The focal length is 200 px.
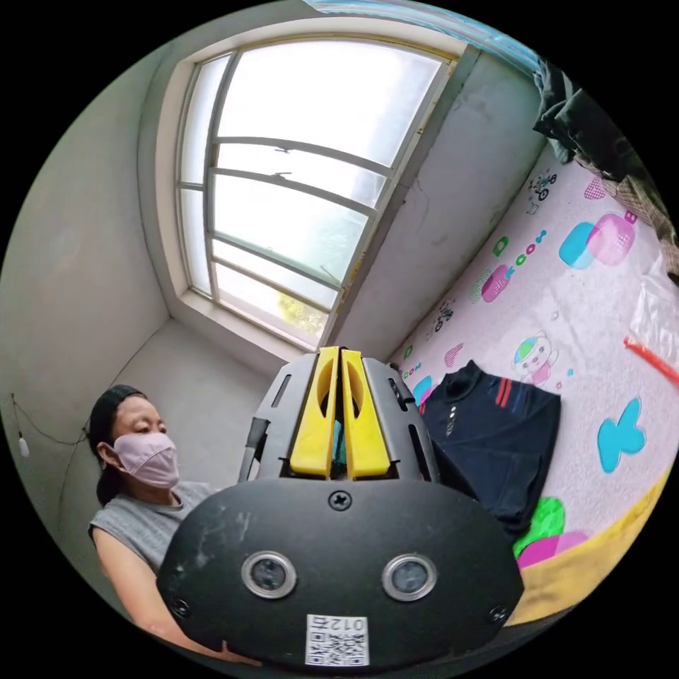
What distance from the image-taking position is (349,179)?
2.940ft

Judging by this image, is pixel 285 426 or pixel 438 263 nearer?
pixel 285 426

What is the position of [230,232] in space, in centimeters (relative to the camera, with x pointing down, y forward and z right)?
(-93.7, 135.4, -92.9)

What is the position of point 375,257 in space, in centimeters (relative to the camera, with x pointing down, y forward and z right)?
(-49.2, 105.6, 18.9)

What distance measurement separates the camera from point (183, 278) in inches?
71.07

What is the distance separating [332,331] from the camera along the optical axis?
1622 millimetres

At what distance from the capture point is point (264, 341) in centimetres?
207.7

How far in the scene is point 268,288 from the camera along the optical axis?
1.721m

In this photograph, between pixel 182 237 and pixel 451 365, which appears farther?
pixel 182 237

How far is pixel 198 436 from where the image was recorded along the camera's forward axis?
1.871m

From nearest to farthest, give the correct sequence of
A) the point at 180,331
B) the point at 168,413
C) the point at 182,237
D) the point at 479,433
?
the point at 479,433 < the point at 182,237 < the point at 168,413 < the point at 180,331

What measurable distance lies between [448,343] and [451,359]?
0.100 meters

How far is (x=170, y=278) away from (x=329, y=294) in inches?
70.43

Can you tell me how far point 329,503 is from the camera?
43 mm

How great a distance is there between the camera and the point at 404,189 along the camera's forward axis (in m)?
0.747

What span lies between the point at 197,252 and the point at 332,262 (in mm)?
1488

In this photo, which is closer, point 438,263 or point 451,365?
point 451,365

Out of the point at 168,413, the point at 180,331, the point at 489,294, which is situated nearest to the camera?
the point at 489,294

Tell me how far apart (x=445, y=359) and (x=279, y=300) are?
1.557m

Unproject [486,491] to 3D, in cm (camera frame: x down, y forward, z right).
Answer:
(29.8, 26.7, 29.4)

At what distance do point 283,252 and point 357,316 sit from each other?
30.04 inches

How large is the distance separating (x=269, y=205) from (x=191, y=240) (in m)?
1.098

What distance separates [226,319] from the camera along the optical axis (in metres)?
2.022
